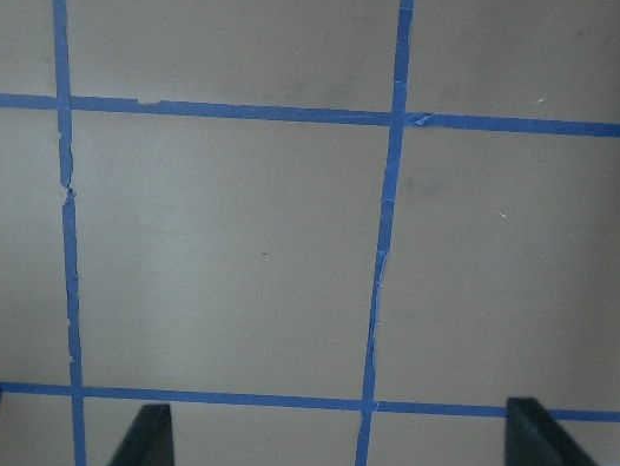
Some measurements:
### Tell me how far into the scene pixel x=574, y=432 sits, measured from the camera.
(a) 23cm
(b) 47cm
(b)

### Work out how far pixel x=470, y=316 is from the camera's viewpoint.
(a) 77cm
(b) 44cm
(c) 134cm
(b)

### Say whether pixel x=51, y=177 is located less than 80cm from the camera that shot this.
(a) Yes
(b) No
(a)

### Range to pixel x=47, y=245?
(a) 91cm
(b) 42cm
(b)

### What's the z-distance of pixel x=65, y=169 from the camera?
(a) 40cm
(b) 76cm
(a)

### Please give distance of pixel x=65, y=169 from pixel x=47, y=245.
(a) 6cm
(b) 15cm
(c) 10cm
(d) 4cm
(a)

